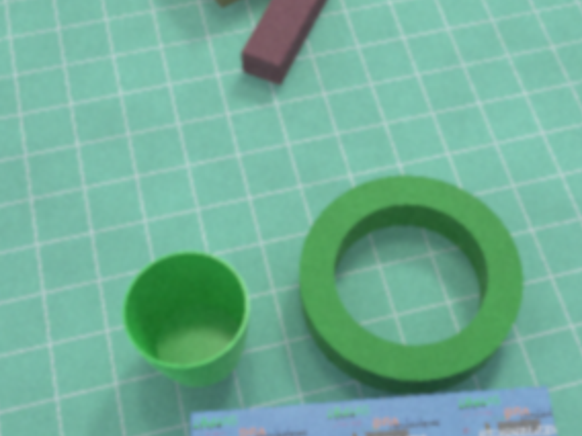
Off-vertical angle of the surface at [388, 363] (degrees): 89
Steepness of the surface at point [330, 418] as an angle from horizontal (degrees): 0
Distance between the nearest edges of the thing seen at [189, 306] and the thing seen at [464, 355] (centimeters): 2.8
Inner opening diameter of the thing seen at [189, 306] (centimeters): 5.3
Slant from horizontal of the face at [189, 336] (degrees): 0
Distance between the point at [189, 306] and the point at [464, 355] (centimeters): 13.9
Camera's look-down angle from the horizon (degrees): 62
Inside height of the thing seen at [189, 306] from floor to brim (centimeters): 4.8
